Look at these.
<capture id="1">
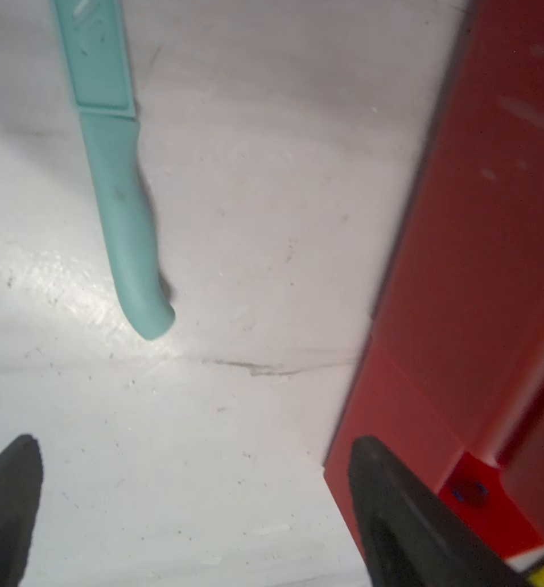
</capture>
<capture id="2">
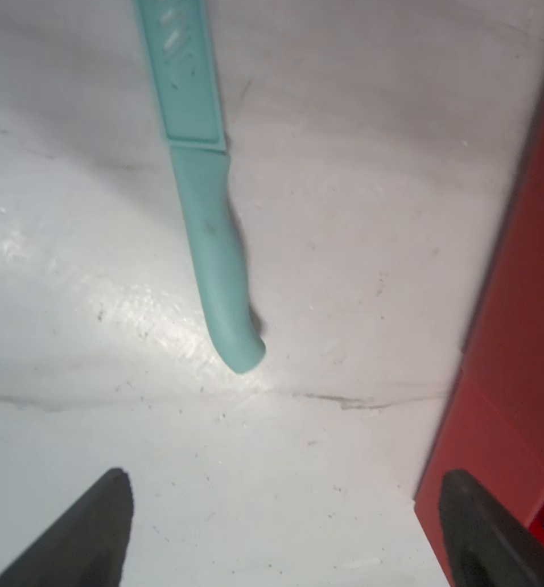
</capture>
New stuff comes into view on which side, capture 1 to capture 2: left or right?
left

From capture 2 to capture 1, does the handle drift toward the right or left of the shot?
left

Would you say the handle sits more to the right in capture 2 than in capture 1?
yes

